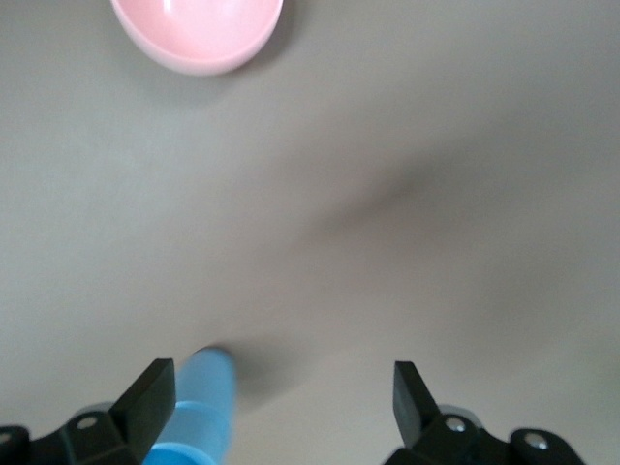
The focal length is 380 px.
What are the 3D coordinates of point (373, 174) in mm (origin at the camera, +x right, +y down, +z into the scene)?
(63, -61, 388)

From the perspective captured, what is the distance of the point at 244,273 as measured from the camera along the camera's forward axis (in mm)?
410

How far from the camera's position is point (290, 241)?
403mm

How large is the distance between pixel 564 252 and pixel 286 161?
1.090 ft

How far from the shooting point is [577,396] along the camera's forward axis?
487mm

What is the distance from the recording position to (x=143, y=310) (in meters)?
0.416

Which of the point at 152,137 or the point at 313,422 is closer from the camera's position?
the point at 152,137

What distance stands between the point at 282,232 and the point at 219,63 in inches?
6.91

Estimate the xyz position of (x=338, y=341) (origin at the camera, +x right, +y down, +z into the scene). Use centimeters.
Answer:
(3.1, 12.6, 44.1)

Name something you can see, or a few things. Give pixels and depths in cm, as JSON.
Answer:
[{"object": "pink bowl", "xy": [200, 34], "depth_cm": 32.8}]

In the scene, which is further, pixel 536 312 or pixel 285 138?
pixel 536 312

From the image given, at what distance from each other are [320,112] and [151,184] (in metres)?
0.184

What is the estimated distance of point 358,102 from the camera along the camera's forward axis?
0.367 meters

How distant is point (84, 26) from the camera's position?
13.15 inches

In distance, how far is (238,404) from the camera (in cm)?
45.8

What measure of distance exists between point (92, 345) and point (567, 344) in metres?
0.570

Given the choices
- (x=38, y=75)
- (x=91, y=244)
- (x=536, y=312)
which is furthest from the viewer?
(x=536, y=312)

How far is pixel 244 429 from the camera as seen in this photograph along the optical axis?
470 millimetres
